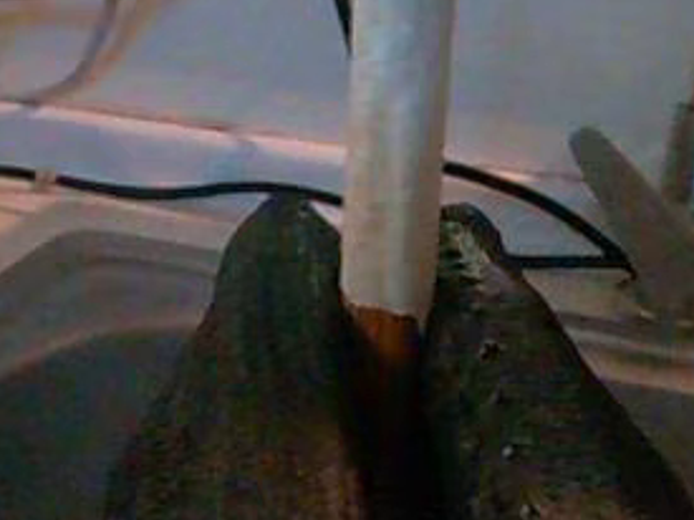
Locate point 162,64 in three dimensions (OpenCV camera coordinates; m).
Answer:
(-0.090, -0.094, 0.473)

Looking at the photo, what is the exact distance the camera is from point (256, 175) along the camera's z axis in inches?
18.87

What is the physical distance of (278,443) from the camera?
63mm

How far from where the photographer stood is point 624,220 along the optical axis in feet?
1.233

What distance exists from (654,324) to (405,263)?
1.165 feet

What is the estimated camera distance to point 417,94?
7.4 centimetres

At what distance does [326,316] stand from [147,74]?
42.4cm

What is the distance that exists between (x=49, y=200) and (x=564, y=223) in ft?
0.802

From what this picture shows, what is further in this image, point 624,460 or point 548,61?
point 548,61

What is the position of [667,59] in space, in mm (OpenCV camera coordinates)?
(132, -84, 417)

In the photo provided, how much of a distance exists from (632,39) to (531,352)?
375 mm

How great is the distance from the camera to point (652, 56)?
1.372 ft

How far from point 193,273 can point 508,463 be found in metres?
0.367

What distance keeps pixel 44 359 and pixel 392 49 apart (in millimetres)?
308

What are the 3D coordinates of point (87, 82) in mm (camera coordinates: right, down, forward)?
(-130, -88, 485)

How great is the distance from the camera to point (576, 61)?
0.426m

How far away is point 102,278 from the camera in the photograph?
411 millimetres

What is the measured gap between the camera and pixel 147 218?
0.472 m

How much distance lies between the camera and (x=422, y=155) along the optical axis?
0.075m
